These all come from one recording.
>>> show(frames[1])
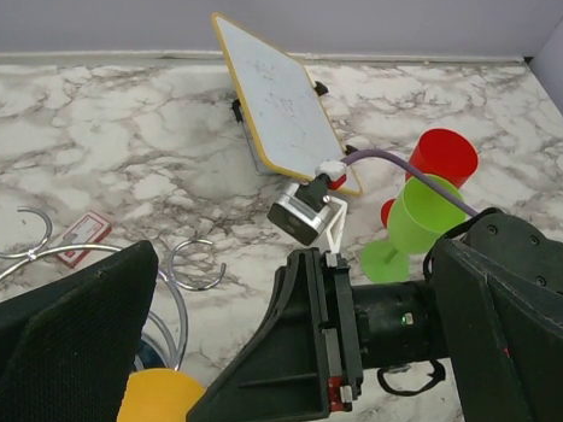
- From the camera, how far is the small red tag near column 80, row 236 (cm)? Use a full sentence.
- The distance from the camera to the small red tag near column 80, row 236 is 61.0 cm.
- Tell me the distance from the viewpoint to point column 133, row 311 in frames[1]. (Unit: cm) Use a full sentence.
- Point column 133, row 311 in frames[1] is at a depth of 13.3 cm.
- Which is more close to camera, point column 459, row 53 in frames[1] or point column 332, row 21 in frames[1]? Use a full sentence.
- For point column 459, row 53 in frames[1] versus point column 332, row 21 in frames[1], closer to the camera is point column 332, row 21 in frames[1].
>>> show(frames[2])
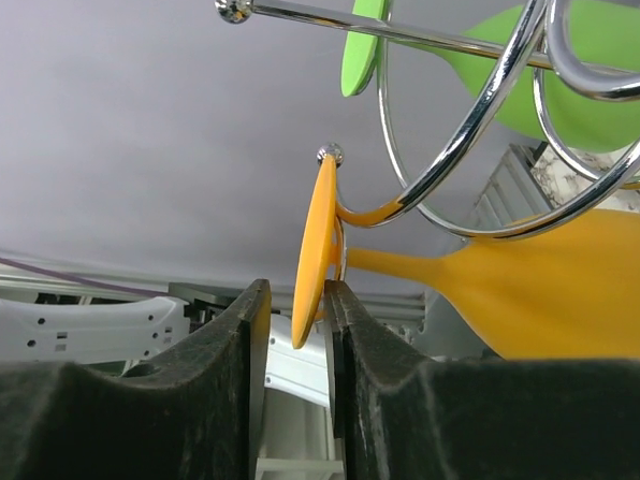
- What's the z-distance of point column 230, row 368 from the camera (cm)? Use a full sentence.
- The range from the camera to point column 230, row 368 is 7.5 cm.
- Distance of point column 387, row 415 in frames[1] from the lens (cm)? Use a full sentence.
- The depth of point column 387, row 415 in frames[1] is 57.2 cm.
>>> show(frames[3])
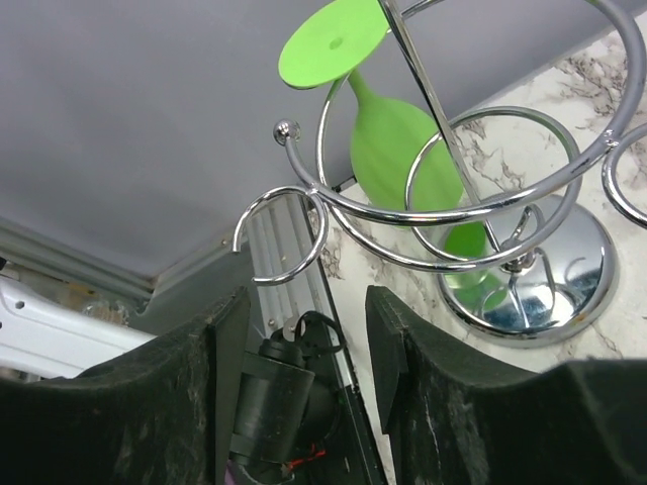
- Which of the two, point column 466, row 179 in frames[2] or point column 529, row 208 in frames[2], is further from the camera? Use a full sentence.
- As for point column 466, row 179 in frames[2] and point column 529, row 208 in frames[2], the farther away is point column 466, row 179 in frames[2].
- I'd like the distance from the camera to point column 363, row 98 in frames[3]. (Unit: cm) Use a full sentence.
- Point column 363, row 98 in frames[3] sits 26.9 cm from the camera.
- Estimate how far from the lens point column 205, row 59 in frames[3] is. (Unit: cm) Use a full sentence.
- The camera sees point column 205, row 59 in frames[3] at a depth of 38.2 cm.
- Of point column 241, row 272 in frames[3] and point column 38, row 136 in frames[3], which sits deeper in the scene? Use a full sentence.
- Between point column 38, row 136 in frames[3] and point column 241, row 272 in frames[3], the one that lies farther from the camera is point column 241, row 272 in frames[3].
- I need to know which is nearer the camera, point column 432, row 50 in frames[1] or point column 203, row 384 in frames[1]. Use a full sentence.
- Between point column 432, row 50 in frames[1] and point column 203, row 384 in frames[1], the lens is nearest to point column 203, row 384 in frames[1].
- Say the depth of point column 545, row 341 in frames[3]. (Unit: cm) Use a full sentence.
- The z-distance from the camera to point column 545, row 341 in frames[3] is 32.5 cm.
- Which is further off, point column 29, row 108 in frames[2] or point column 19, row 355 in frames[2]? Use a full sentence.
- Given point column 29, row 108 in frames[2] and point column 19, row 355 in frames[2], the farther one from the lens is point column 29, row 108 in frames[2].
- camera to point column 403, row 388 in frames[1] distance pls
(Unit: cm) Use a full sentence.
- From the lens, point column 403, row 388 in frames[1] is about 59.2 cm away.
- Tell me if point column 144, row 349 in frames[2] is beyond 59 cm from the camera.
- No.
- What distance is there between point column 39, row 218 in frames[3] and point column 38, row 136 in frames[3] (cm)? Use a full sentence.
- As the crow flies, point column 39, row 218 in frames[3] to point column 38, row 136 in frames[3] is 12.3 cm.
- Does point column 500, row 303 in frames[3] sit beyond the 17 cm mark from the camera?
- Yes.
